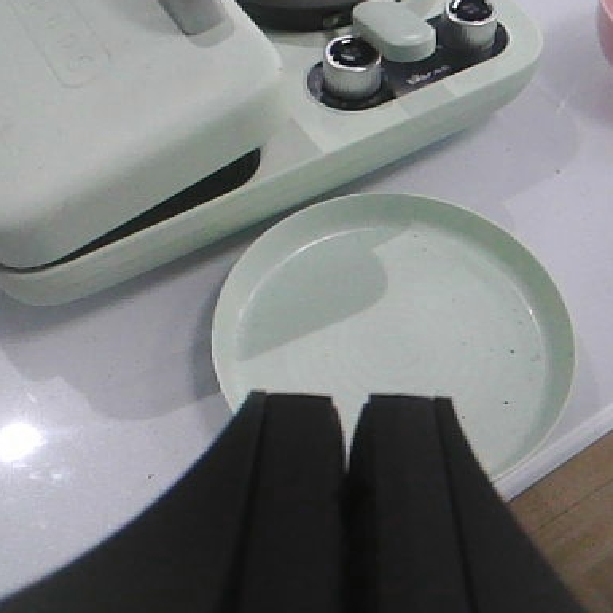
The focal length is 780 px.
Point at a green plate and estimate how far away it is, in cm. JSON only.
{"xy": [370, 293], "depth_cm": 43.2}
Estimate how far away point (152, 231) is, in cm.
38.4
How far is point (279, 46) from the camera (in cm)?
47.4
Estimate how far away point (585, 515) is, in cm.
117.8
